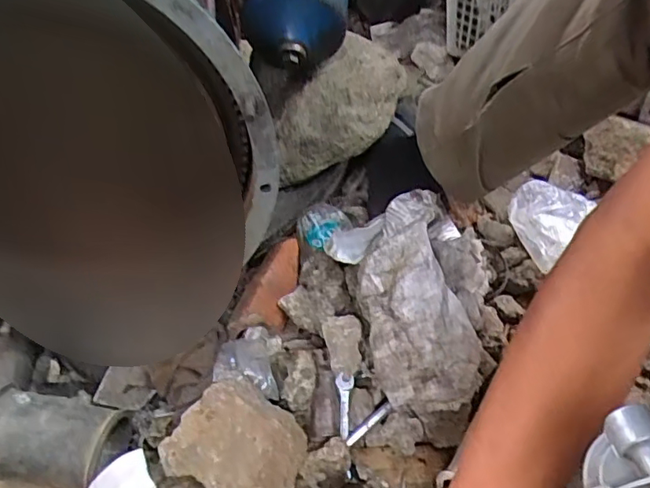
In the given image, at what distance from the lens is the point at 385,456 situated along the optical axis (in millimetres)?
525

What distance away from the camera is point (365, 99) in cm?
60.8

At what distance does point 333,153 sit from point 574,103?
25.1 centimetres

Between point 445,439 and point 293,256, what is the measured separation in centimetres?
26.1

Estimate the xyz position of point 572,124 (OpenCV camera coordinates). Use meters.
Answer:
(0.223, -0.107, 0.502)

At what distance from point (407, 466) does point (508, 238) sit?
33.4 cm

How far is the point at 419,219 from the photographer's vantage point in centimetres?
56.6

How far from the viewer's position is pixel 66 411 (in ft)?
1.60

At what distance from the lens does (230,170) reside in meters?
0.48

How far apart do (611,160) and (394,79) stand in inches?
13.56

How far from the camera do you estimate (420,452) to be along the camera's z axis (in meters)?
0.54

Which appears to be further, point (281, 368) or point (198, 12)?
point (281, 368)

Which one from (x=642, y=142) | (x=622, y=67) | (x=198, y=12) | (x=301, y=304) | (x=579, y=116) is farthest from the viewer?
(x=642, y=142)

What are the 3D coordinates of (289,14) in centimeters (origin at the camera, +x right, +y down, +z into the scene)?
(-3.5, -22.7, 55.4)

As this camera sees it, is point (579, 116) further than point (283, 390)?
No

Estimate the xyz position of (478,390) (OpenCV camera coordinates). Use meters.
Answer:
(0.149, 0.141, 0.541)

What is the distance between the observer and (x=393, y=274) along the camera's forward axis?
1.839 ft

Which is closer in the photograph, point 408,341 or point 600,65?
point 600,65

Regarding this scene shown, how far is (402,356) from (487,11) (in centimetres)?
51.2

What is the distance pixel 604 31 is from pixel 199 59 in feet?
0.99

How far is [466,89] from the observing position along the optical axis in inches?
21.42

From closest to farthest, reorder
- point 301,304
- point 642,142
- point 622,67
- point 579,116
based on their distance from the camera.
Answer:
point 622,67 → point 579,116 → point 301,304 → point 642,142

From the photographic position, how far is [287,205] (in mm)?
677
